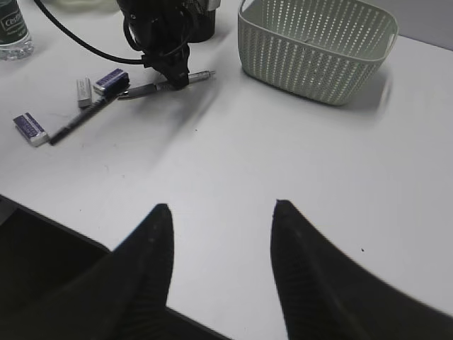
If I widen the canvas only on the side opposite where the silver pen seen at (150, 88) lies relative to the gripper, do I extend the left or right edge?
right
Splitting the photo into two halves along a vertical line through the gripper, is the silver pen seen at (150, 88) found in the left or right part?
left
